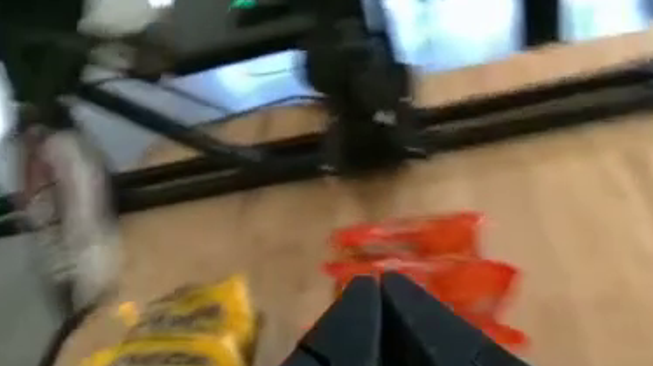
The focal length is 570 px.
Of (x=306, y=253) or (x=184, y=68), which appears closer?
(x=306, y=253)

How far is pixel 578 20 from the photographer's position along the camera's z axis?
243.7 centimetres

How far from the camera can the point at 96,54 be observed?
403 millimetres

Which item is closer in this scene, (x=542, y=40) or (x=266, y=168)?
(x=266, y=168)

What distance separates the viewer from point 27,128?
380 millimetres

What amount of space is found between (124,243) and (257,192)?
18.7 centimetres

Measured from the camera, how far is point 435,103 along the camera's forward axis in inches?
29.91

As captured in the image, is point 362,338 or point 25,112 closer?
point 362,338

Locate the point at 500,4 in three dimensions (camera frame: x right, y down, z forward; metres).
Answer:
(0.861, -0.884, 2.813)

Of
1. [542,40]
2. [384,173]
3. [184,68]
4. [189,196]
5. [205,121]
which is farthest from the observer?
[542,40]

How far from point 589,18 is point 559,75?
6.479 ft

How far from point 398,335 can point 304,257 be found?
1.810ft

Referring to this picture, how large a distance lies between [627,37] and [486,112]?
223 mm

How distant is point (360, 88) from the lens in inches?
24.93

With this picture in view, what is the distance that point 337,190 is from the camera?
69.6 centimetres

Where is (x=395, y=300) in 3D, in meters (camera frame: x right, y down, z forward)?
(0.011, 0.019, 0.089)

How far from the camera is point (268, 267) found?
0.632m

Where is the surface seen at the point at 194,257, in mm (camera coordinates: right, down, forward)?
(-159, 90, 680)

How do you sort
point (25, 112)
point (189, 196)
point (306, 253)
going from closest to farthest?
point (25, 112) < point (306, 253) < point (189, 196)

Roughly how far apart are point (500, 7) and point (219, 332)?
2.704m

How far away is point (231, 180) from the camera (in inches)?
29.73

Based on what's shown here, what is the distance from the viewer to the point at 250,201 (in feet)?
2.397

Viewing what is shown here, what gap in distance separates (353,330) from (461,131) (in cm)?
63.9
